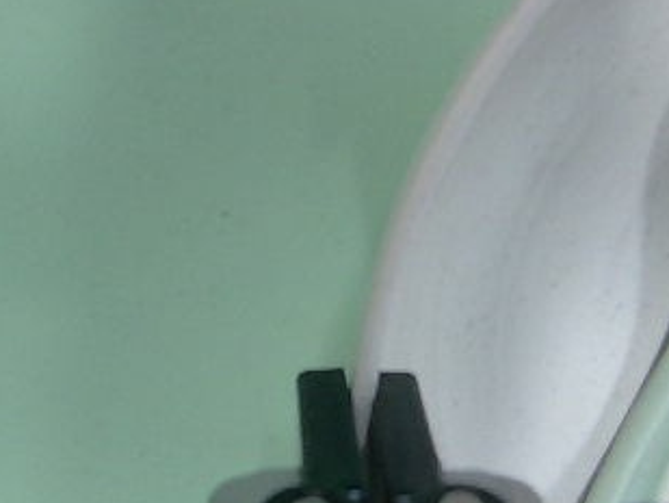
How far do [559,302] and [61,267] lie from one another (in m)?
0.102

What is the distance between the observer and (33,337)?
8.44 inches

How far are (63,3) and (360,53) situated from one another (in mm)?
65

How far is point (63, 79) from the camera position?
0.202m

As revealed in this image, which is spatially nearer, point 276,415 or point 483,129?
point 483,129

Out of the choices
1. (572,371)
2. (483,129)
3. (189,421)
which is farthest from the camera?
(189,421)

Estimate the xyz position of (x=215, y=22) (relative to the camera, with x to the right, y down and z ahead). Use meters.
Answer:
(-0.025, -0.048, 0.210)

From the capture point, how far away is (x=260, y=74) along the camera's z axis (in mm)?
217

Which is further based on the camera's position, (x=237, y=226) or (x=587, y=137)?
(x=237, y=226)

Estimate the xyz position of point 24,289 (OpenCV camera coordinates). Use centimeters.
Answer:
(-6.5, 0.8, 21.1)

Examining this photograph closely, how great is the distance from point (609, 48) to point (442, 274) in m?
0.045

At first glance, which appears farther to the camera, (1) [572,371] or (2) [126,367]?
(2) [126,367]

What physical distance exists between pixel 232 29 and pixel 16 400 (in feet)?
0.302

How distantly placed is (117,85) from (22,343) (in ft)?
0.192

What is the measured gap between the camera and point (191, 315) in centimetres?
22.6

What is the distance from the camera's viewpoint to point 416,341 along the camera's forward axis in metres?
0.170

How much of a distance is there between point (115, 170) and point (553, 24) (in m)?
0.099

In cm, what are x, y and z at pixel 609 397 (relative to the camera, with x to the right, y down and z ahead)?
(5.1, 2.7, 19.3)

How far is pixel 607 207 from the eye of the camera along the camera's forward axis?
17.9 cm

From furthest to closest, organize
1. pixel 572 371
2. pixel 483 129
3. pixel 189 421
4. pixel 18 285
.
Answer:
pixel 189 421 > pixel 18 285 > pixel 572 371 > pixel 483 129

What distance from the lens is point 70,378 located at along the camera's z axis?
22.0 cm

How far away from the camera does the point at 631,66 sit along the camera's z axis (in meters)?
0.167

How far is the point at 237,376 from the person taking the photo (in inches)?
9.23
